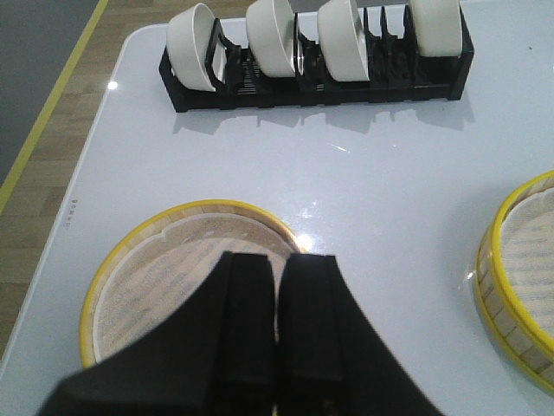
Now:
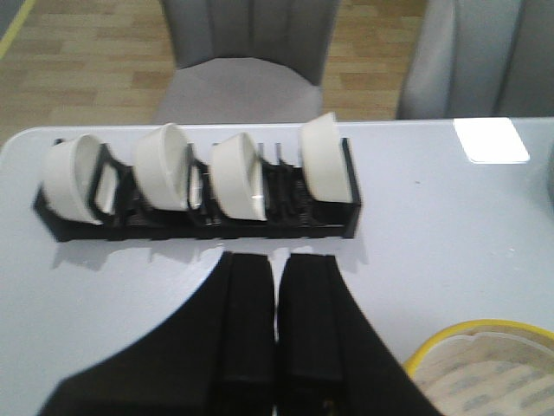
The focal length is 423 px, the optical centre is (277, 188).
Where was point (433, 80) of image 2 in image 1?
out of view
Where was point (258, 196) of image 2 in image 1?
[362, 56]
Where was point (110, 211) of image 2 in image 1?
[222, 81]
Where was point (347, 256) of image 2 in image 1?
[452, 116]
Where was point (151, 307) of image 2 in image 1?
[264, 160]
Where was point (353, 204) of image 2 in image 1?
[463, 54]
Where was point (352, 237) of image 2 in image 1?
[458, 97]
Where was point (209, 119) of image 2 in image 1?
hidden
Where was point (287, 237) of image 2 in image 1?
[390, 100]
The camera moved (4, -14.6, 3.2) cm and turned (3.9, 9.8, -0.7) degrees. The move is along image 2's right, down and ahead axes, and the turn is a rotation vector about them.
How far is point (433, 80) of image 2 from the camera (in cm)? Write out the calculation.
Same point in image 1: out of view, so can't triangulate
Depth: about 78.7 cm
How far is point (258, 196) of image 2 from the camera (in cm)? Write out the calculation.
Same point in image 1: (362, 56)
Lens distortion: small
With the camera's turn undone = (362, 56) rotated by (-3.9, -9.8, 0.7) degrees = (289, 90)
Shift in y = 90 - 196 = -106 px
Pixels from centre = 90 - 188 = -98 px
Depth = (focal length * move down - pixels from centre * move ahead) / shift = (423 * (-14.6) - (-98) * 3.2) / (-106) = (-6175.8 - (-313.6)) / (-106) = -5862.2 / (-106) = 55.3 cm
